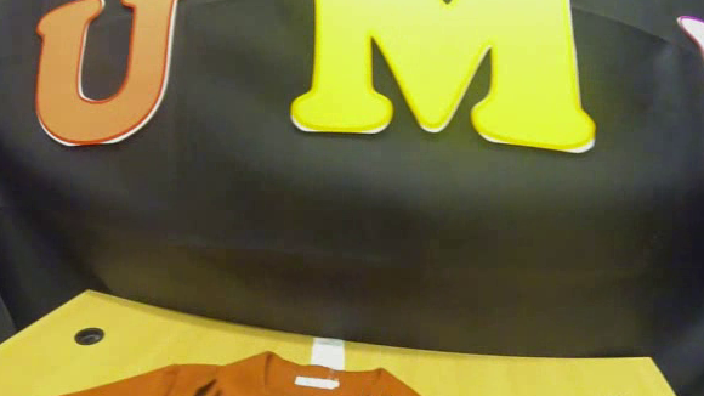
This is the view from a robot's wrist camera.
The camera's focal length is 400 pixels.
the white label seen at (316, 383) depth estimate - 46.3 cm
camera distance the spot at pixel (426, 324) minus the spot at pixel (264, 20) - 9.6 cm
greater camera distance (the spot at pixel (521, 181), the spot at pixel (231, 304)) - the spot at pixel (231, 304)
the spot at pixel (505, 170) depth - 43.8 cm
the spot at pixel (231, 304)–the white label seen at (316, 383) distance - 21.2 cm
